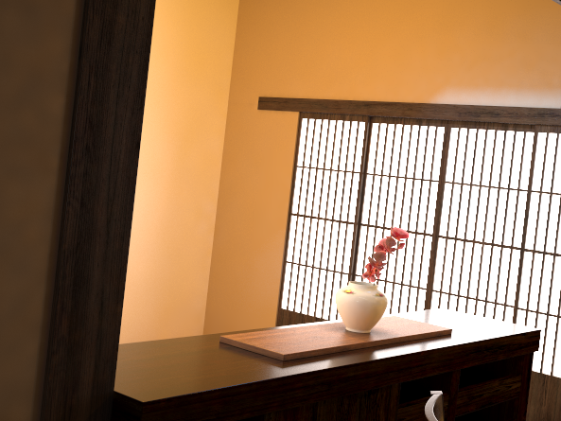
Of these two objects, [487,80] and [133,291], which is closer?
[487,80]

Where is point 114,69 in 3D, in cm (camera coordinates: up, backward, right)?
(32, -188, -37)

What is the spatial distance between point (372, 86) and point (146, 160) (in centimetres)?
183

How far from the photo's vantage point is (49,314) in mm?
1852

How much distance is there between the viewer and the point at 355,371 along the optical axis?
255 cm

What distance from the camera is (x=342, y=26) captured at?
6341 millimetres

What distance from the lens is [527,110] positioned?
17.5 ft

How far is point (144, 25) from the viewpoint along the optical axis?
193 centimetres

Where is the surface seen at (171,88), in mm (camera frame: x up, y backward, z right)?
(964, -6638, -857)

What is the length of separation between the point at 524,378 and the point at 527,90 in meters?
2.41

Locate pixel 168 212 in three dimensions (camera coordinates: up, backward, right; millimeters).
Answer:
(-14, -6765, -892)

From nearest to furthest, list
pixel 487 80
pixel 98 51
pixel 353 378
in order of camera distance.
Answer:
1. pixel 98 51
2. pixel 353 378
3. pixel 487 80

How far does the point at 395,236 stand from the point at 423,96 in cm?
294

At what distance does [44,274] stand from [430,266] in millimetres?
4292

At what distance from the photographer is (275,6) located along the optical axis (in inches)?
268

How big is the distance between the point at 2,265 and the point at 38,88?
14.7 inches

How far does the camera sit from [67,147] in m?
1.83

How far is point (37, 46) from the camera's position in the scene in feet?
5.74

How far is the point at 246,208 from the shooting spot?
22.8 ft

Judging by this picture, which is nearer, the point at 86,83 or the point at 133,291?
the point at 86,83

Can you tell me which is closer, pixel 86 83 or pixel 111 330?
pixel 86 83

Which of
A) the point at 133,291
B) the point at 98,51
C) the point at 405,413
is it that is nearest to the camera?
the point at 98,51

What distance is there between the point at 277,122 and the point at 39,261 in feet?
16.5
